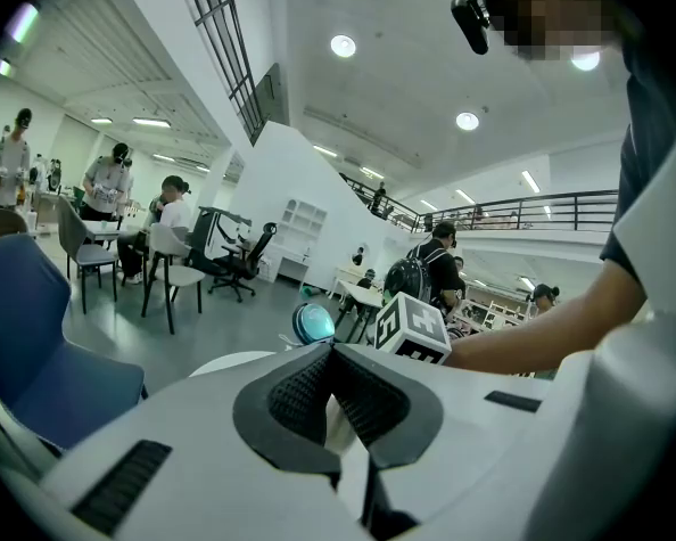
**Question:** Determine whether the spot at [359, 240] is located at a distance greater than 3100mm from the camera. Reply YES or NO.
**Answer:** YES

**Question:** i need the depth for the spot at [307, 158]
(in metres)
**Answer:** 4.093m

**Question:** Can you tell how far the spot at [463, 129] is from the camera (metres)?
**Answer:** 3.914m

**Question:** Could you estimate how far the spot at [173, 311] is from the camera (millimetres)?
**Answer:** 1378mm

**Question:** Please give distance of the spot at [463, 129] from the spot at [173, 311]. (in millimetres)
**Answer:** 8172mm

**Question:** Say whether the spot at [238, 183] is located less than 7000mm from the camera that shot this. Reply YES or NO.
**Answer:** YES

